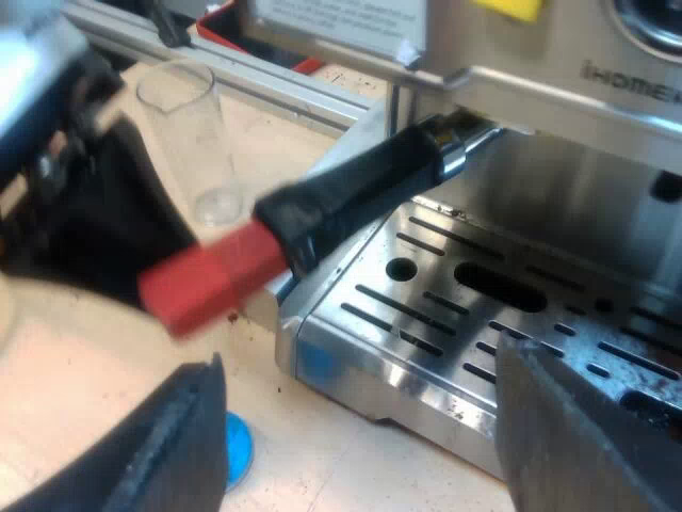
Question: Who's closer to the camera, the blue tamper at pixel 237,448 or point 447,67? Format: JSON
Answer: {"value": "point 447,67"}

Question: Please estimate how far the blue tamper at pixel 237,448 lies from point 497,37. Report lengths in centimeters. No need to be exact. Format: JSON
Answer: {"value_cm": 26}

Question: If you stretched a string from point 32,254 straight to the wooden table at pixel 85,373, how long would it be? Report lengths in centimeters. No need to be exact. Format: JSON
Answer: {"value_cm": 22}

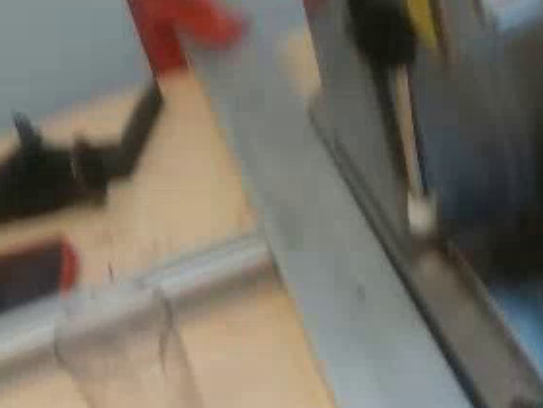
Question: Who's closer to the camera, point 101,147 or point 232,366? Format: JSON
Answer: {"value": "point 232,366"}

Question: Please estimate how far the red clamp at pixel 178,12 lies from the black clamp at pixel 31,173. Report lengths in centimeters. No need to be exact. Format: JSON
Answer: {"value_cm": 16}

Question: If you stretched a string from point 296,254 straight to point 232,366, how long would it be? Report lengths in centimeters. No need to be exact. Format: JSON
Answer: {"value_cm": 7}

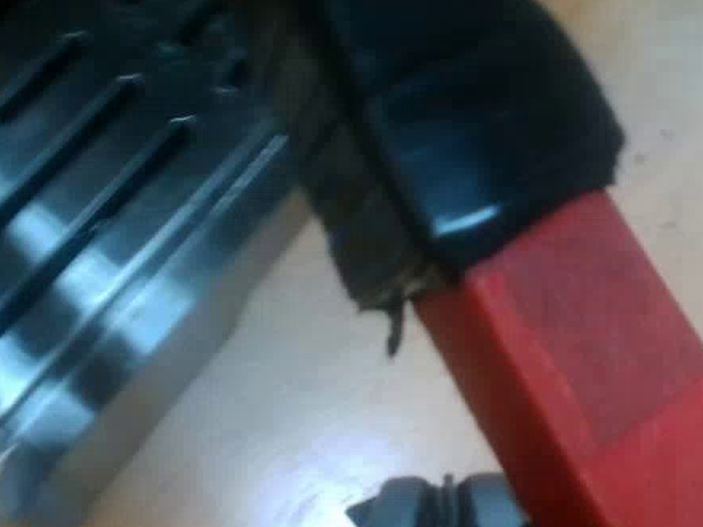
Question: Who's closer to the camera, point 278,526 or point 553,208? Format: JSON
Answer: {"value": "point 553,208"}

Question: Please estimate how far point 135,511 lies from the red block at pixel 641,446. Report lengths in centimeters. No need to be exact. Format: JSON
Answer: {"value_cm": 21}

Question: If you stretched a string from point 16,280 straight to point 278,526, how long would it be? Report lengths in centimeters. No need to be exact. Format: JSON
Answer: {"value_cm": 10}

